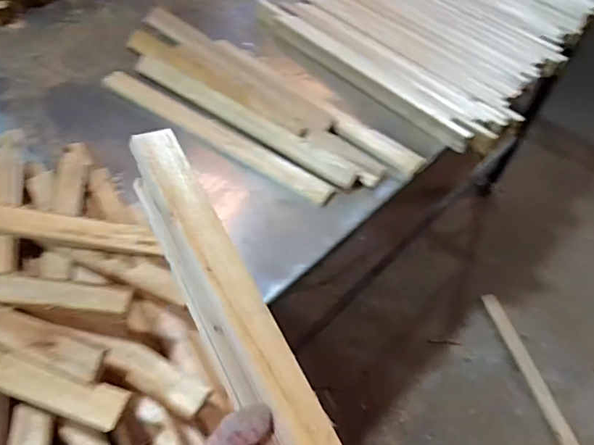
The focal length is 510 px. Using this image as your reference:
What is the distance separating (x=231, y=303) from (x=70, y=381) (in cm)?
24.5

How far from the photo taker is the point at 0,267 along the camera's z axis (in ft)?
2.13

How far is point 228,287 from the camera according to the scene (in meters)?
0.42

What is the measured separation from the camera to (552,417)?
1.33m

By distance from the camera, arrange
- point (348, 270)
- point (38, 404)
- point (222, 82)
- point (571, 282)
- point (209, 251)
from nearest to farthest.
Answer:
point (209, 251) < point (38, 404) < point (222, 82) < point (348, 270) < point (571, 282)

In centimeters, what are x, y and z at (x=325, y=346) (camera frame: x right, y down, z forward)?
(7.4, 32.5, 133.5)

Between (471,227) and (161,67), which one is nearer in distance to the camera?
(161,67)

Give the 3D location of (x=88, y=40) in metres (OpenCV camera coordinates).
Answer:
(-0.424, -0.371, 1.011)

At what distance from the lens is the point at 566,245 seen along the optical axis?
5.623 ft

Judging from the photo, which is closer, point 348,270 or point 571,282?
point 348,270

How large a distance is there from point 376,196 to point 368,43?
0.39 metres

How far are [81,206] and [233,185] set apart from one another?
238 mm

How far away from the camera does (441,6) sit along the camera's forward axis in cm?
117.2

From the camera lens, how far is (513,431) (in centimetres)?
132.3

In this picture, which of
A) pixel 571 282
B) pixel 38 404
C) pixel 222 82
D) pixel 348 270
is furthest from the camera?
pixel 571 282

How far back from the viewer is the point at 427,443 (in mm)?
1286

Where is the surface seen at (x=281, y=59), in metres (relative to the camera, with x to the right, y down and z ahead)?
(-0.033, -0.335, 1.034)

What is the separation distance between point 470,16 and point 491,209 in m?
0.83

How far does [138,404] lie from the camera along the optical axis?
0.59 meters

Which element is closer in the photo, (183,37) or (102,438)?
(102,438)

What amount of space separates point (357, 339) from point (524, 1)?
0.92 m

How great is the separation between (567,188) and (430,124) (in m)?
1.14

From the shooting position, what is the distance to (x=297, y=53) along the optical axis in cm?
103.8
